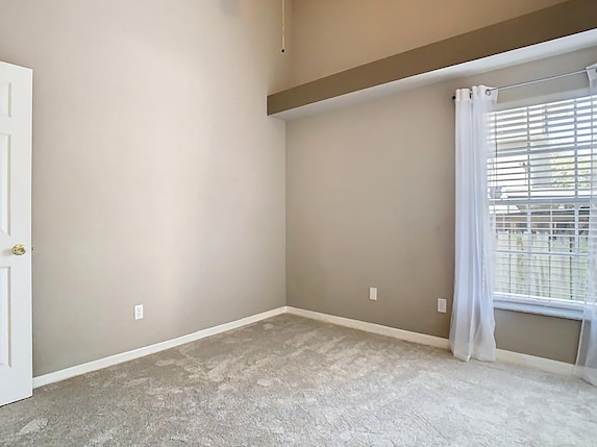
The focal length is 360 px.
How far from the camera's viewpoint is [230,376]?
2606mm

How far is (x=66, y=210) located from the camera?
8.37 feet

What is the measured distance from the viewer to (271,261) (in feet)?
14.1

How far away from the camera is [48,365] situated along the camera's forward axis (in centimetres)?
247

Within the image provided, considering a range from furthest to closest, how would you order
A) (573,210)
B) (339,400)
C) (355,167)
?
(355,167) → (573,210) → (339,400)

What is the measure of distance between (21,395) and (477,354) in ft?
10.7

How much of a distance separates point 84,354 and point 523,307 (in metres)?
3.38

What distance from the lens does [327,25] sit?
4.15m

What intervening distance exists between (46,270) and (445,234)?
10.5ft

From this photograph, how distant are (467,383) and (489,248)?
3.45ft

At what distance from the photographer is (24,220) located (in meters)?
2.24

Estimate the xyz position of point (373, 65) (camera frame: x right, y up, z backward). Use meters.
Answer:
(0.68, 1.44, -3.29)

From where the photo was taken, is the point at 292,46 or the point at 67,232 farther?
the point at 292,46

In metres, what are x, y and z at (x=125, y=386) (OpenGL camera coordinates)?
(-1.18, -1.10, -2.43)

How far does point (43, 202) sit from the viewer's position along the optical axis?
2.44 m

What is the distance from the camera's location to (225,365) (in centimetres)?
281

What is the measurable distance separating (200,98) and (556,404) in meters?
3.64

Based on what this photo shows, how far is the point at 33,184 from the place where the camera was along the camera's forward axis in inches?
94.2

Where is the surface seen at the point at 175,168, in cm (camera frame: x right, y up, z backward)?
(-112, 50, -326)

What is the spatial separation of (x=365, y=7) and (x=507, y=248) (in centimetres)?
282

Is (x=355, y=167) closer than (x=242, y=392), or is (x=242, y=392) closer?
(x=242, y=392)

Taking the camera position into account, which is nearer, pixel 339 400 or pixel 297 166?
pixel 339 400

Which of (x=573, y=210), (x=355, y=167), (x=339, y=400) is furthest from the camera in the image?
(x=355, y=167)
